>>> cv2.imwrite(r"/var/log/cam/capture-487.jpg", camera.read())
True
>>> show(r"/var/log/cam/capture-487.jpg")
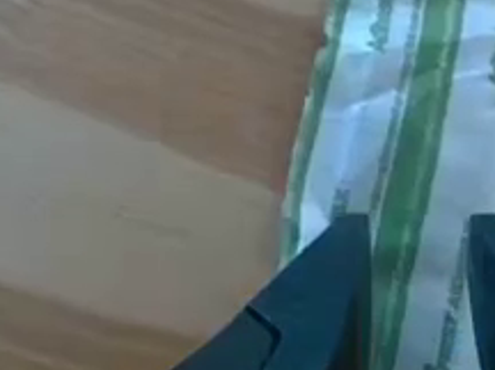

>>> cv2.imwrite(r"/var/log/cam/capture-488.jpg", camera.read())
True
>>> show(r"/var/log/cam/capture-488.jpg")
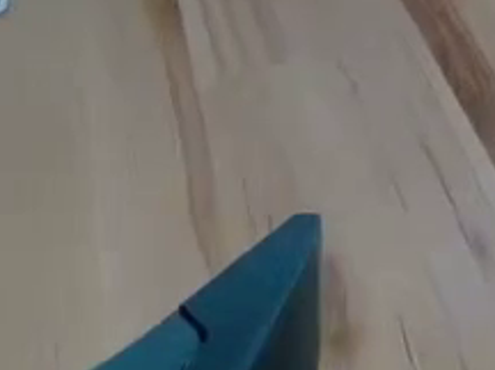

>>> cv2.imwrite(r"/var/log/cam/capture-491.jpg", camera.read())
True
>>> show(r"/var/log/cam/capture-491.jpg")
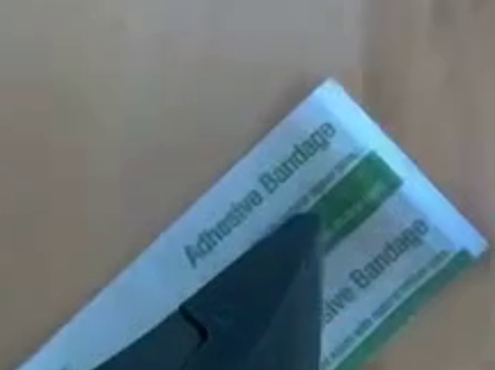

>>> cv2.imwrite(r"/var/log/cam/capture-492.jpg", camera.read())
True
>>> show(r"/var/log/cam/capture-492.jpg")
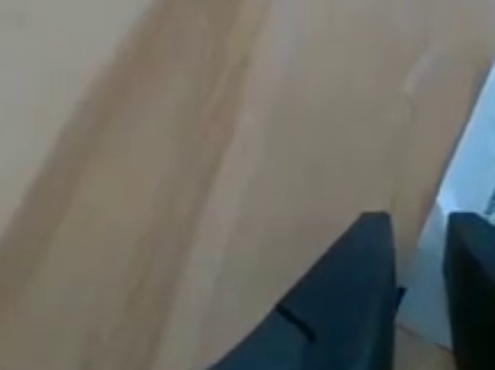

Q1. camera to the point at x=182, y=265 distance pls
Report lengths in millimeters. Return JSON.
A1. {"answer_mm": 100}

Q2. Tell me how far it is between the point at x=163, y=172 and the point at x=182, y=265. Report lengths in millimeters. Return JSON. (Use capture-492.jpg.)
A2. {"answer_mm": 13}

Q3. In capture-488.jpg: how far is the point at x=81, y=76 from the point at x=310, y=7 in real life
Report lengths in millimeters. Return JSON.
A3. {"answer_mm": 100}

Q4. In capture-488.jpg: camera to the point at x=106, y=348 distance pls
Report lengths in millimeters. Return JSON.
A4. {"answer_mm": 241}

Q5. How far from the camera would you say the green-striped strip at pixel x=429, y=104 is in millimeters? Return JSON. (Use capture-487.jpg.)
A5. {"answer_mm": 123}

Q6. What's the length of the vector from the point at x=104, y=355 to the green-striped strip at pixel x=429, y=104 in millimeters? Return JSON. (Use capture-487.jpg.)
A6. {"answer_mm": 65}

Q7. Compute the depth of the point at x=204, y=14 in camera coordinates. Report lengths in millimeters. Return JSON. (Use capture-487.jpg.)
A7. {"answer_mm": 126}

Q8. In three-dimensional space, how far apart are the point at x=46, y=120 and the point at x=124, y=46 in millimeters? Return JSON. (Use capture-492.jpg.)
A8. {"answer_mm": 15}

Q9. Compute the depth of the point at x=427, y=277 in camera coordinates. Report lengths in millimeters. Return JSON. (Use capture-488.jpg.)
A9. {"answer_mm": 216}

